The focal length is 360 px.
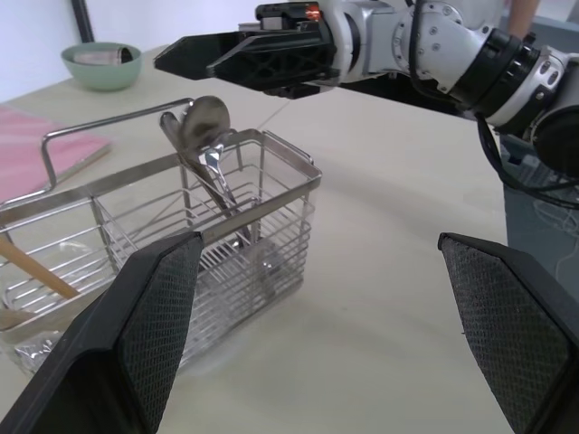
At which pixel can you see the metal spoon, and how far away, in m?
(206,122), 0.252 m

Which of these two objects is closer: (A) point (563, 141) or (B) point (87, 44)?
(A) point (563, 141)

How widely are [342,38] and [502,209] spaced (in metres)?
0.356

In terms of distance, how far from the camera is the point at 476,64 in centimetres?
25.1

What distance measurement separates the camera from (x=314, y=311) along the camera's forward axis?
32.6 centimetres

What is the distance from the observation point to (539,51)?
0.829ft

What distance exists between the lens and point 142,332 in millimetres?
64

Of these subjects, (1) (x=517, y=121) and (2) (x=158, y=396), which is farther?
(1) (x=517, y=121)

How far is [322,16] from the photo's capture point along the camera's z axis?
23.5cm

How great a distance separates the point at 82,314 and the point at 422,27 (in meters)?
0.275

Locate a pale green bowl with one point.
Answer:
(102, 66)

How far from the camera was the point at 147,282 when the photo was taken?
68 millimetres

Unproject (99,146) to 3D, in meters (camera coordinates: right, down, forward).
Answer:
(-0.257, -0.098, 0.482)

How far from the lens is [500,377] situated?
0.074m

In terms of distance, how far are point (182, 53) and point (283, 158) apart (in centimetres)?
10.0

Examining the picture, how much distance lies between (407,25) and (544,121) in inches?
4.79

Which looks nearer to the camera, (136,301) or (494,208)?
(136,301)

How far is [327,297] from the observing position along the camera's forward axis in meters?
0.339

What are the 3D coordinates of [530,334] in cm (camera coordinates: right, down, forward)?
(4.4, 2.1, 6.4)
